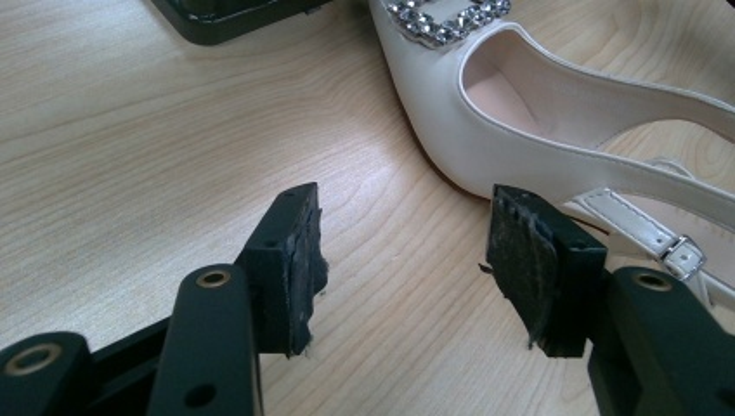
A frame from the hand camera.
In this image, the depth of the spot at [695, 191] is roughly 12 cm.
The spot at [170, 23] is at a depth of 18 cm.
As the crow flies, the spot at [637, 65] to the spot at [695, 191] is 23 cm.
The spot at [694, 141] appears at a camera distance of 28 cm.
